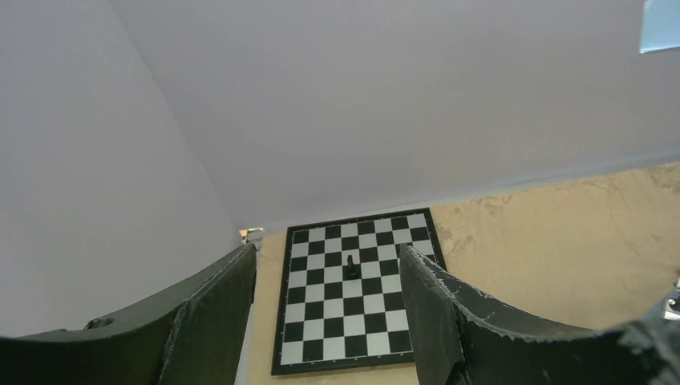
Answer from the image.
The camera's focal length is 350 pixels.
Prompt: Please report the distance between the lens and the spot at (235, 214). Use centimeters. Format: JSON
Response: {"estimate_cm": 79.3}

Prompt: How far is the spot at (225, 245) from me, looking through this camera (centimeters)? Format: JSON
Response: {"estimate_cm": 74.7}

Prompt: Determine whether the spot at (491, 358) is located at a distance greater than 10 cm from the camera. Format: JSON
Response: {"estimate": false}

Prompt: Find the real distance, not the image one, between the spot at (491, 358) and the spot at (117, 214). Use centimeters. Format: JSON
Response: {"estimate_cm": 50.7}

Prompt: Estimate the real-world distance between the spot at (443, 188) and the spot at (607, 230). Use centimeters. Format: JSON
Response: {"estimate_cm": 32.2}

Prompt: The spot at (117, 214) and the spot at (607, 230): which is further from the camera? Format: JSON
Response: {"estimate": "spot at (607, 230)"}

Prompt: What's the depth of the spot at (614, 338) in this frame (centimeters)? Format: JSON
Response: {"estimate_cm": 3.7}

